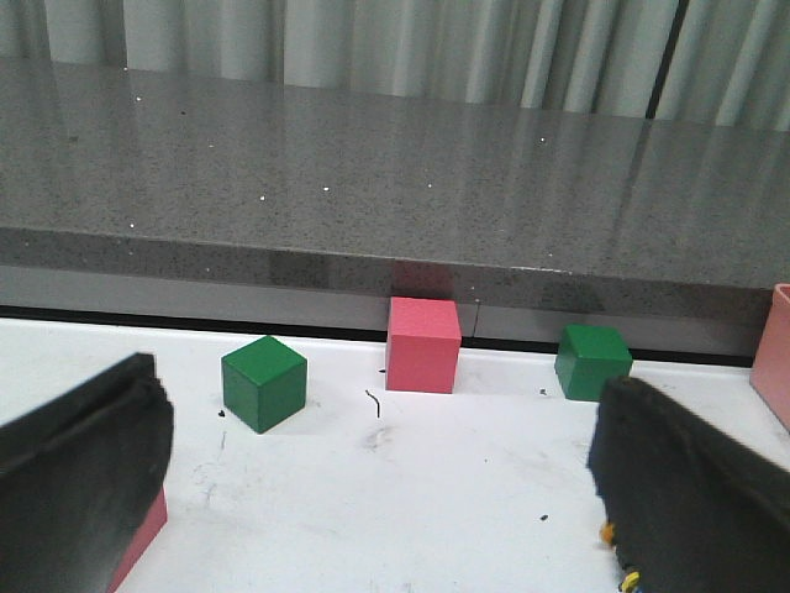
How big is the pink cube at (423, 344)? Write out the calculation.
Real span ≈ 8.0 cm
Endpoints: (421, 390), (426, 299)
Apparent span = √((426 - 421)² + (390 - 299)²) = 91 px
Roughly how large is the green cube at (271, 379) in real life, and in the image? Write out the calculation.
Real span ≈ 7.4 cm
Endpoints: (224, 403), (306, 362)
Apparent span = √((306 - 224)² + (403 - 362)²) = 92 px
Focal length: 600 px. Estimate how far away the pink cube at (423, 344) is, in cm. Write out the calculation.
Depth = focal length · real span / apparent span = 600 · 8.0 / 91 = 52.7 cm
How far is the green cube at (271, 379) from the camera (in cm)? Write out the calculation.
Depth = focal length · real span / apparent span = 600 · 7.4 / 92 = 48.3 cm
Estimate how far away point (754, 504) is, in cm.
6.7
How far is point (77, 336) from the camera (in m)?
0.56
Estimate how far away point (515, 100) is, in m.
1.14
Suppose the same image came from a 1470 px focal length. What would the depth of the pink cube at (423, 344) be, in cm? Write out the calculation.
Depth = focal length · real span / apparent span = 1470 · 8.0 / 91 = 129.2 cm
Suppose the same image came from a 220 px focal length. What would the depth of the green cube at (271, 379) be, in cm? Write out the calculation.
Depth = focal length · real span / apparent span = 220 · 7.4 / 92 = 17.7 cm
